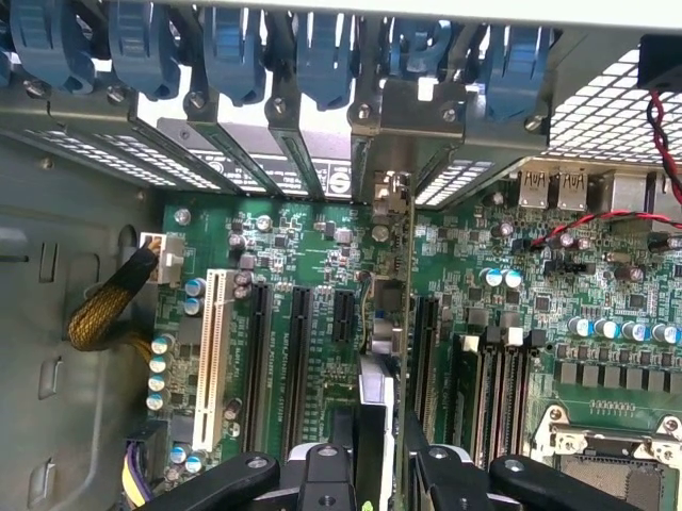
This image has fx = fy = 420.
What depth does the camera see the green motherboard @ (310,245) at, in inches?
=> about 8.3 inches
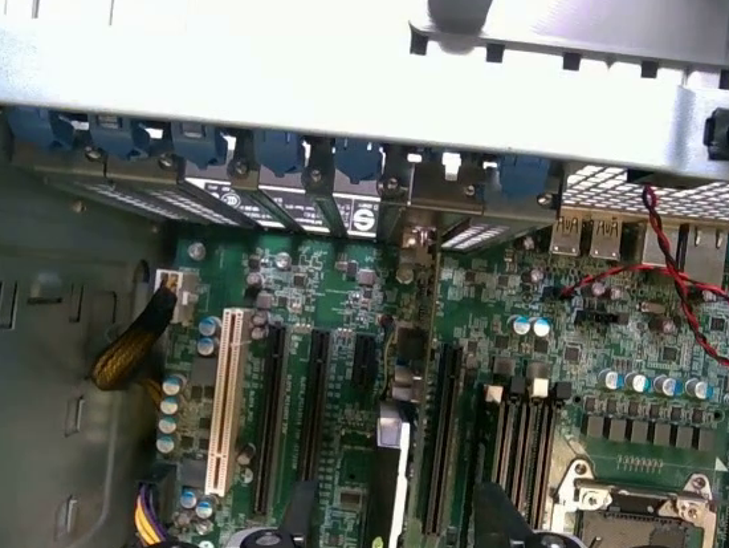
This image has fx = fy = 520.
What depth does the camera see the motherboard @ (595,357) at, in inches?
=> about 9.7 inches
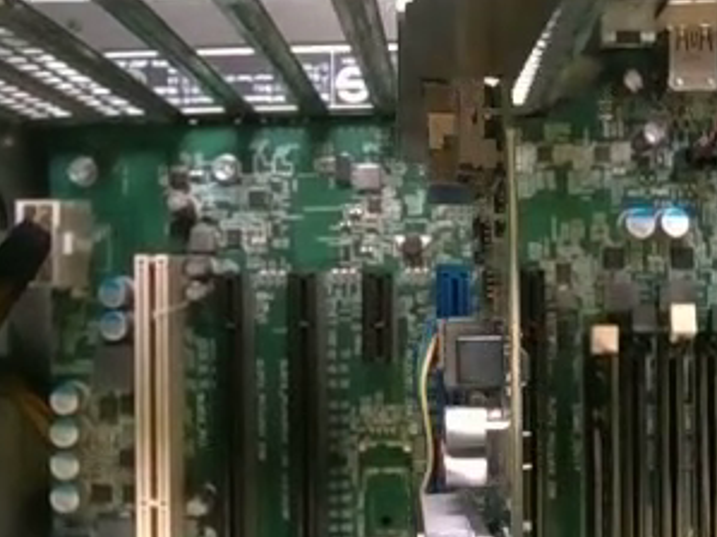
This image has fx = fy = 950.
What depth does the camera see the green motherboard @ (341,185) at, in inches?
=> about 10.5 inches
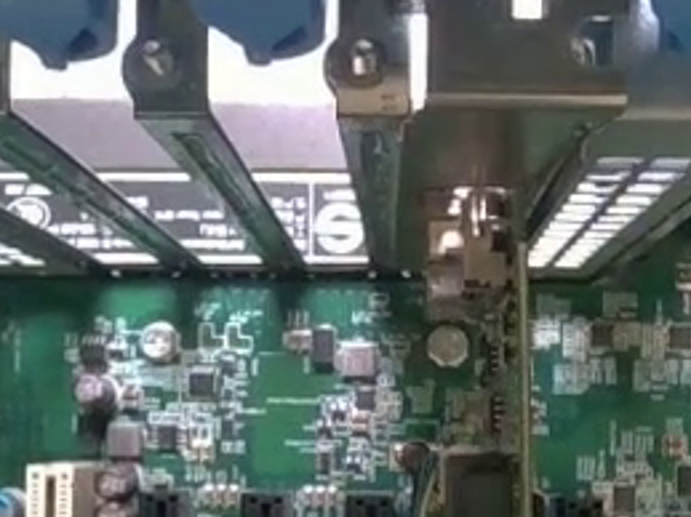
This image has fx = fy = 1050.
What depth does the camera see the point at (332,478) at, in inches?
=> about 8.2 inches
